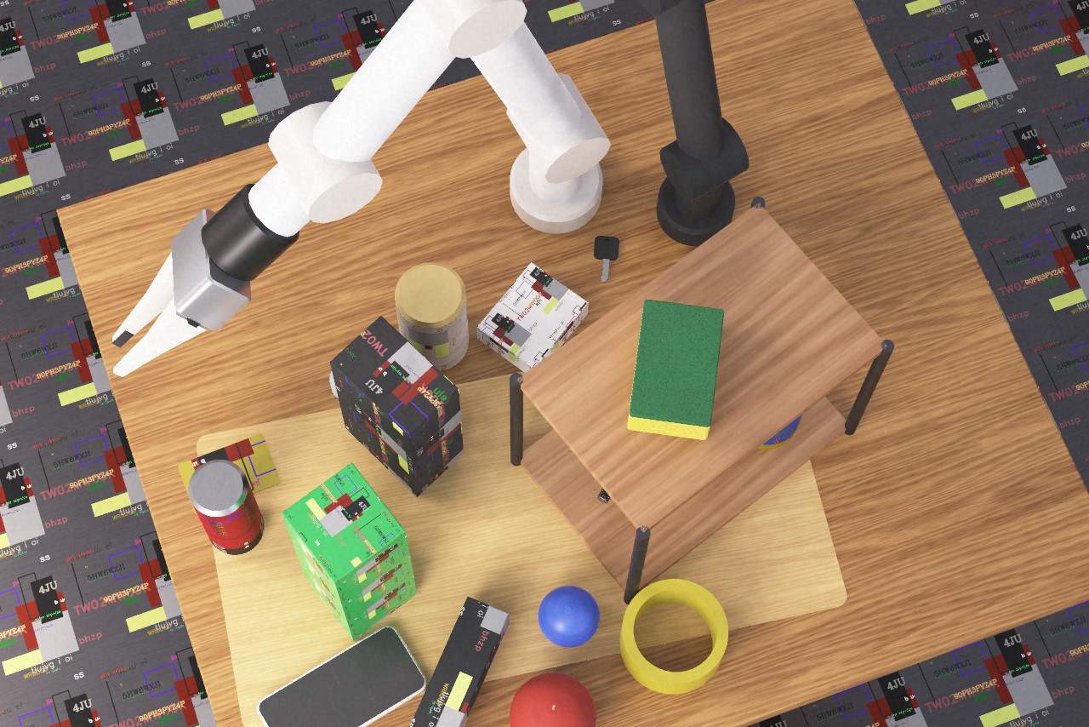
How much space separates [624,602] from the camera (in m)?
1.94

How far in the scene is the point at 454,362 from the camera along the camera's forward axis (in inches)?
78.95

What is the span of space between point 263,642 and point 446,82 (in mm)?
1231

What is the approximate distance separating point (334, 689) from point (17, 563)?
0.94 m

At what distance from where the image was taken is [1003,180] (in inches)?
114.49

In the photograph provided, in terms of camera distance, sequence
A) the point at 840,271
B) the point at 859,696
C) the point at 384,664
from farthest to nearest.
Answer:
the point at 859,696, the point at 840,271, the point at 384,664

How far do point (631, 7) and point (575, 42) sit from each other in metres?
0.10

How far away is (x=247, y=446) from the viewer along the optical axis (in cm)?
198.5

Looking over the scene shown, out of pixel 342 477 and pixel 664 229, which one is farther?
pixel 664 229

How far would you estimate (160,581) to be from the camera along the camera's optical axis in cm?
268.9

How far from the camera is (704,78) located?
185.9 cm

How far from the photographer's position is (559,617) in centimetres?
187.5

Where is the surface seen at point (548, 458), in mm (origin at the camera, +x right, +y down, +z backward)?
(4, 90, -1974)

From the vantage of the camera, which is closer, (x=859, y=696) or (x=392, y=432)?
(x=392, y=432)

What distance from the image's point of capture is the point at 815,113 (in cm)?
212.1

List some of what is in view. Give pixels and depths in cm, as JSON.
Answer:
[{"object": "ball", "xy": [568, 616], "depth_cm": 187.3}, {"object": "box", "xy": [351, 551], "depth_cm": 173.2}]

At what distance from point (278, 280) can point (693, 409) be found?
1.698 feet

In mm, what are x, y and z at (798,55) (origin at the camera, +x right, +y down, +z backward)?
(263, -318, -2144)
